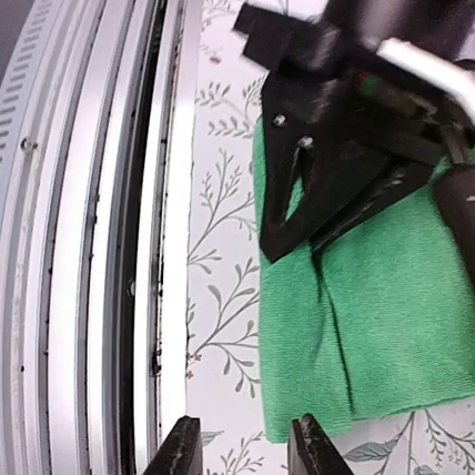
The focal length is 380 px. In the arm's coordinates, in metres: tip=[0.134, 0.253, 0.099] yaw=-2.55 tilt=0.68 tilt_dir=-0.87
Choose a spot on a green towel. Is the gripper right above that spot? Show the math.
Green towel: pixel (405, 344)
Spot straight below the gripper: (258, 391)
Gap right in the picture ≈ 0.072 m
Gap up in the picture ≈ 0.016 m
Picture right, in the arm's axes = (cos(yaw), sin(yaw)) = (cos(-2.55), sin(-2.55)) = (-0.830, -0.558)
Picture up, in the arm's axes = (-sin(yaw), cos(yaw)) = (0.558, -0.830)
Move = gap right · picture right + gap up · picture up = 0.072 · (-0.830, -0.558) + 0.016 · (0.558, -0.830) = (-0.051, -0.053) m
New position = tip + move = (0.134, 0.253) + (-0.051, -0.053) = (0.083, 0.200) m
Distance to move = √((-0.051)² + (-0.053)²) = 0.074 m
Lined up (within 0.02 m)? 0.074 ≥ 0.02, so no
